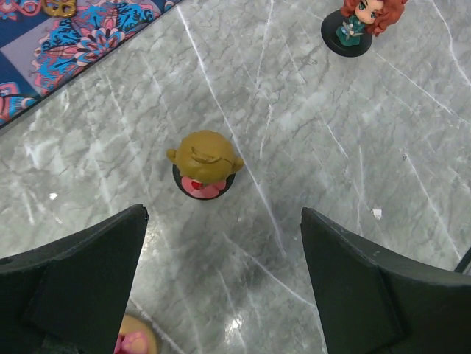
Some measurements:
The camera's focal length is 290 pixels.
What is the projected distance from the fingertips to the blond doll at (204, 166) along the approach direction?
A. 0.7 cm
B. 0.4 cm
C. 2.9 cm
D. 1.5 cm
C. 2.9 cm
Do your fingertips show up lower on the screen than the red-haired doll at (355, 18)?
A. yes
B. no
A. yes
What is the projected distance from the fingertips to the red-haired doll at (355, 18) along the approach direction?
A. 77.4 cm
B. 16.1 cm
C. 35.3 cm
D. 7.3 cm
B. 16.1 cm
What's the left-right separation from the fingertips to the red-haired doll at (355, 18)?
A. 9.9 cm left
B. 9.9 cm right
B. 9.9 cm right
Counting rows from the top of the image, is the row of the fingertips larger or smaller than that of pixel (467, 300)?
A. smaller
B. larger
A. smaller
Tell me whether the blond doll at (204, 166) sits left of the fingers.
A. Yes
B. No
A. Yes
